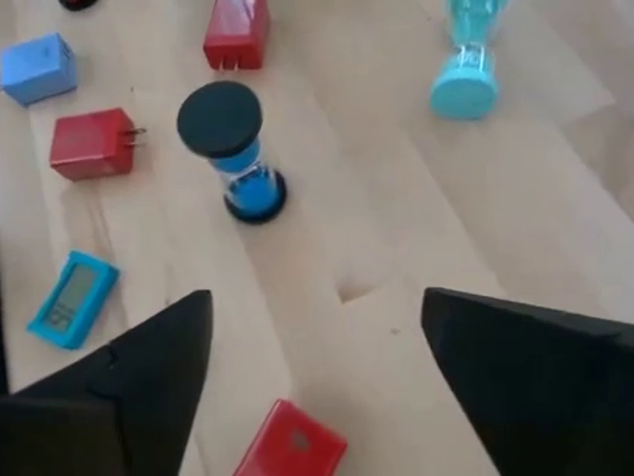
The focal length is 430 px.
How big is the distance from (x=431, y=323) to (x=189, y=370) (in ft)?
0.19

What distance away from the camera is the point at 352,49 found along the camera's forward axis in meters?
0.35

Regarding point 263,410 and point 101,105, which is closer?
point 263,410

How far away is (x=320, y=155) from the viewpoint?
12.69 inches

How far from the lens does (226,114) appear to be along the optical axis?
0.730 feet

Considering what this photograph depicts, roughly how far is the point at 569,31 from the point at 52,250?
1.414 ft

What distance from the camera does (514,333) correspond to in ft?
0.25

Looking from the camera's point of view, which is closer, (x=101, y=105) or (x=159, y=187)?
(x=159, y=187)

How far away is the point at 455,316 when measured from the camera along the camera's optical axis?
93 millimetres

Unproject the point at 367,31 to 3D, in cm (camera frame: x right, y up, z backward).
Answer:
(4.2, 17.2, -36.1)

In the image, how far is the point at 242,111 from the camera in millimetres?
222

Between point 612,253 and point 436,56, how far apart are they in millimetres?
188

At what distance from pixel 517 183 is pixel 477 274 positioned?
0.07 meters

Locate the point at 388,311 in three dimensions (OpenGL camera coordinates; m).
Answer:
(0.045, -0.046, -0.277)

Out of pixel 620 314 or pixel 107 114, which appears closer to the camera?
pixel 620 314

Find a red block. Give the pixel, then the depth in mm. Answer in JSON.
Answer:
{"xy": [291, 444], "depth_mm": 229}

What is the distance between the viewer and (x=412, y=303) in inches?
10.94

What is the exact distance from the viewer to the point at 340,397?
0.26 metres
